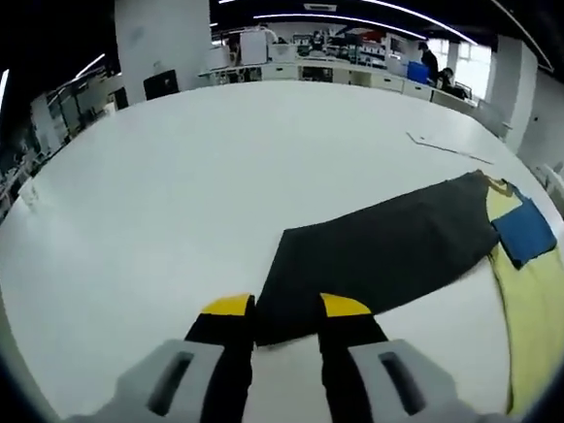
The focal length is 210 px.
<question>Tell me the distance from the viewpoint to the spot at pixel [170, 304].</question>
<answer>5.6 in</answer>
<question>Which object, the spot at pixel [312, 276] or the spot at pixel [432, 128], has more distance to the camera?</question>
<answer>the spot at pixel [432, 128]</answer>
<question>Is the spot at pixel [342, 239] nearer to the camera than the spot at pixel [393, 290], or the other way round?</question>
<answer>the spot at pixel [393, 290]</answer>
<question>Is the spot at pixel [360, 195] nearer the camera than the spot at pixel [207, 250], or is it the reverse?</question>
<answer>the spot at pixel [207, 250]</answer>
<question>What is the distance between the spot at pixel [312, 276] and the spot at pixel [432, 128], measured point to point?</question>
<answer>22.2 in</answer>
